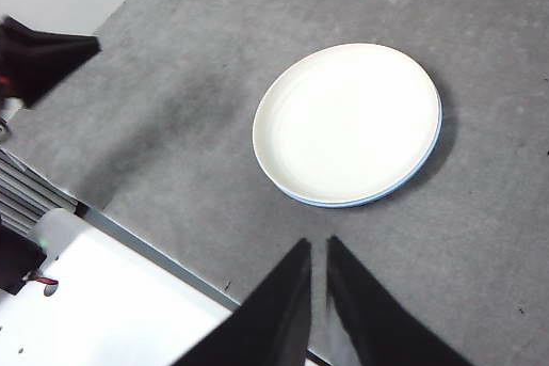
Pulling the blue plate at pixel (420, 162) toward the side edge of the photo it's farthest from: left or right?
left
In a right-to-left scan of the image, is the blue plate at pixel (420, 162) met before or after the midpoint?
before
